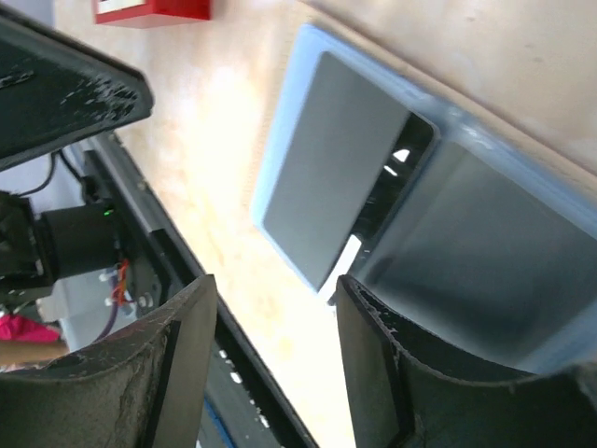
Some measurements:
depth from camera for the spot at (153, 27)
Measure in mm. Depth: 261 mm.
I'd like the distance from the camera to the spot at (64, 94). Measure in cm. Depth: 12.8 cm.
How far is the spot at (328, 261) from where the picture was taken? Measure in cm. It's about 16.8 cm away.
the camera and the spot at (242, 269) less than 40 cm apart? Yes
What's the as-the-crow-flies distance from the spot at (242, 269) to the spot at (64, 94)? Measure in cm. Approximately 13.6 cm.
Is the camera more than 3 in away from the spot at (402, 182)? Yes
